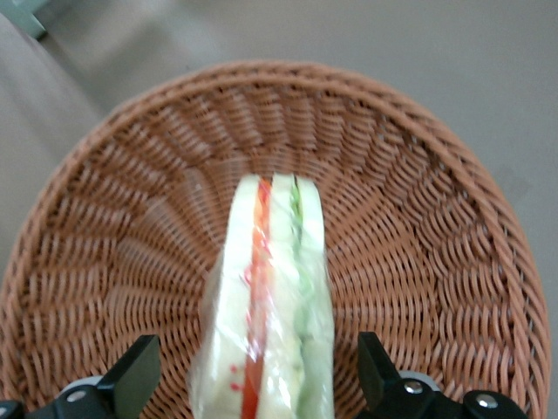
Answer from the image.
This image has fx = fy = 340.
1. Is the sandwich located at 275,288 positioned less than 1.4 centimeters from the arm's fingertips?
no
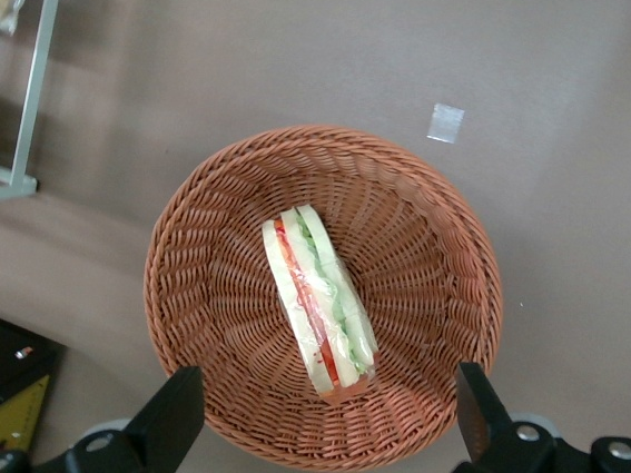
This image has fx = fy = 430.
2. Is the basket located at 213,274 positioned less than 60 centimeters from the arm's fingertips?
yes
